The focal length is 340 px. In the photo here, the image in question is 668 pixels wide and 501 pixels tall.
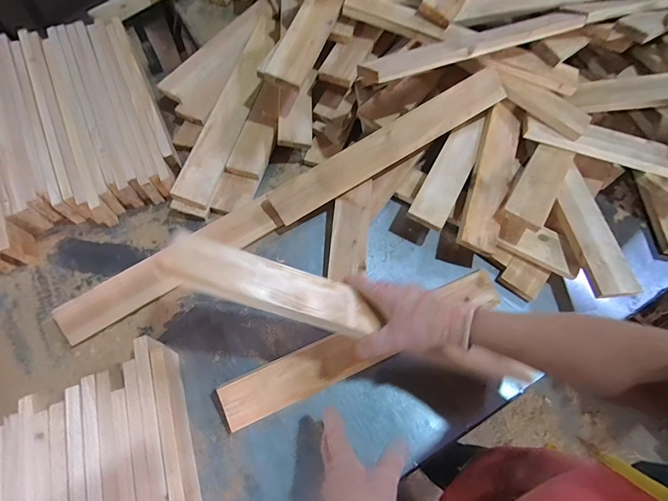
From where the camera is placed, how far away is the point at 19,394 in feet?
1.774

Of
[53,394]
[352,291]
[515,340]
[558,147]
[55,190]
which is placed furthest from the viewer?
[558,147]

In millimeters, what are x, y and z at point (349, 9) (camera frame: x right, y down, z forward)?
(31, -496, 708)

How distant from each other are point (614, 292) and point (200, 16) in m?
1.195

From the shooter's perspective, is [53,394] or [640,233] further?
[640,233]

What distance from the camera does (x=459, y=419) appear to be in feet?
1.800

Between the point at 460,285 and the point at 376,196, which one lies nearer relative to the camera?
the point at 460,285

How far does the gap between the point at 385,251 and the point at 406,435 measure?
1.053 ft

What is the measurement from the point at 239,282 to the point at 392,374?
318mm

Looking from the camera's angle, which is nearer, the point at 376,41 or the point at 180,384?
the point at 180,384

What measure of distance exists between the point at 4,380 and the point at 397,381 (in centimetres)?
63.9

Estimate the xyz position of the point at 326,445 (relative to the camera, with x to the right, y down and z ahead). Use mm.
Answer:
(-10, 249, 439)

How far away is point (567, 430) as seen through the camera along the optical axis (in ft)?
3.985

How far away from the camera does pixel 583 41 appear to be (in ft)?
2.538

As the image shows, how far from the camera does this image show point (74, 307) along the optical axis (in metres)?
0.580

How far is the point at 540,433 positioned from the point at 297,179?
1.282 m

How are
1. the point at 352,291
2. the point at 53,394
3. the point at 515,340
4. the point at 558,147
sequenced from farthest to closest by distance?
the point at 558,147 → the point at 53,394 → the point at 352,291 → the point at 515,340

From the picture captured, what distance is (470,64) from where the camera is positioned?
2.353 ft

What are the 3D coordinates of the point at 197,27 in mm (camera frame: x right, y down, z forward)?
(-391, -636, 982)

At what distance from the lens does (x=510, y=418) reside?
4.161ft

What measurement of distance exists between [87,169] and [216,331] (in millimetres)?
406

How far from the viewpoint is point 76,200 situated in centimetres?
62.9

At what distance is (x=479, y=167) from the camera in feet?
2.192
